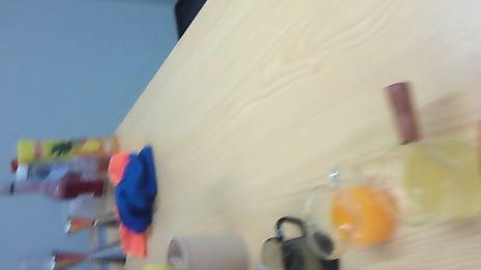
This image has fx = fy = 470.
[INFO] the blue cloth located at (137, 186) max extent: 16.1 centimeters.
